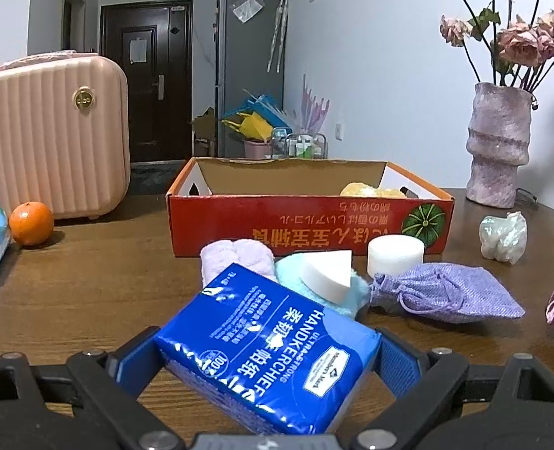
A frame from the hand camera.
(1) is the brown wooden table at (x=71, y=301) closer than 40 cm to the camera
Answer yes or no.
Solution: Yes.
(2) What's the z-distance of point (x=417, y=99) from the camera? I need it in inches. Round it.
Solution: 49 in.
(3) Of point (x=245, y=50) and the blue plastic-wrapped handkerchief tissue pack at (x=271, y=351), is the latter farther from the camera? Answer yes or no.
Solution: No.
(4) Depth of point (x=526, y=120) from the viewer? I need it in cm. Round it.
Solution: 58 cm.
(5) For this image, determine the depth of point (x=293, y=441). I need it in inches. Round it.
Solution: 2 in.
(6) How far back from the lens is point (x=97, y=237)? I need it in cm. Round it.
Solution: 44 cm.
